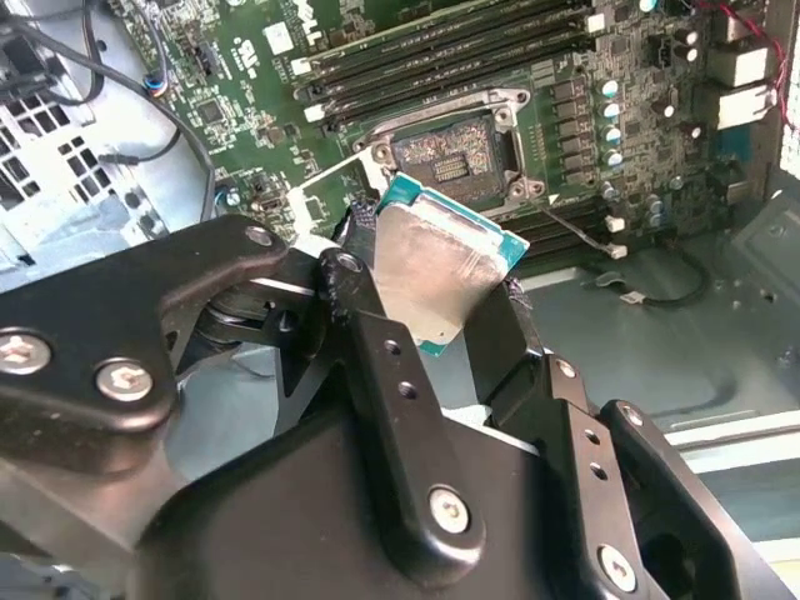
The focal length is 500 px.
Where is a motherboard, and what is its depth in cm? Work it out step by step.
Location: (573, 111)
Endpoints: (198, 131), (746, 131)
Size in pixels = 746 - 198 = 548 px
True size ≈ 30.7 cm
Depth = focal length · true size / size in pixels = 500 · 30.7 / 548 = 28.0 cm
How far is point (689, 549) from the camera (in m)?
0.09
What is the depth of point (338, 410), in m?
0.08
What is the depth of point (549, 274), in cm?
33.6
